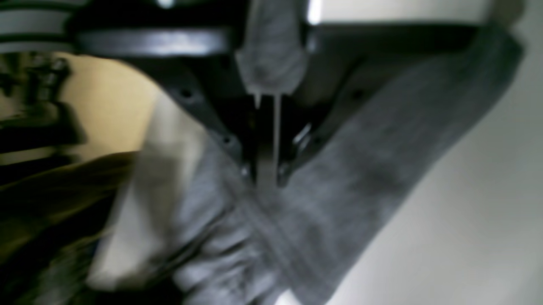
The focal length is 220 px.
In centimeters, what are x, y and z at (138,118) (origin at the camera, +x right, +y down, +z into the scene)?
(-73.0, -18.0, 124.0)

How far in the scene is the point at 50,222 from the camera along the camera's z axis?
0.710m

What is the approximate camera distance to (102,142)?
1375 millimetres

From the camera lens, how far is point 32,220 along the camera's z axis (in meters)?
0.662

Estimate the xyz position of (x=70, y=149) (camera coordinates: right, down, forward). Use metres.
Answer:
(-1.239, -0.011, 1.411)

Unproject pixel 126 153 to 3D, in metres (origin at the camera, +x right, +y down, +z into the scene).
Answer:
(-0.651, 0.010, 1.016)

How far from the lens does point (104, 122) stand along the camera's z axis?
1.331 m

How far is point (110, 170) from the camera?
35.99 inches

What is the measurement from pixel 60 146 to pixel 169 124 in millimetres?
1605

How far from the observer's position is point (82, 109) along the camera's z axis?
1.369 metres

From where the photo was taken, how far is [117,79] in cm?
123.0

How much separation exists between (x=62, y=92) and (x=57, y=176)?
907 mm

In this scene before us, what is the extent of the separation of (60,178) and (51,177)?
2.4 centimetres

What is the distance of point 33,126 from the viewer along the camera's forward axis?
1251 millimetres

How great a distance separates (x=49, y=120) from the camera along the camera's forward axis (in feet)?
4.338
